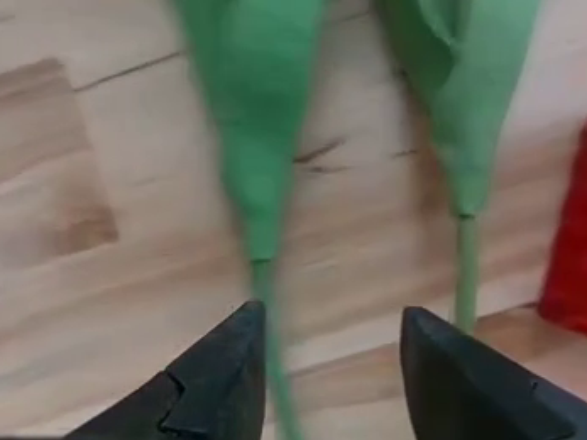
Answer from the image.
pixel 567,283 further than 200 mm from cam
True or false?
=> False
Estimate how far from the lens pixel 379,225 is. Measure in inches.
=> Approximately 5.3 in
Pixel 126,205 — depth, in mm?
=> Approximately 130 mm
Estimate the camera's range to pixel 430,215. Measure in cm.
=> Approximately 13.4 cm
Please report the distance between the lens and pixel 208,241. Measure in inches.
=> Approximately 5.2 in
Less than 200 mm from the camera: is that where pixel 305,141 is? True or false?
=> True
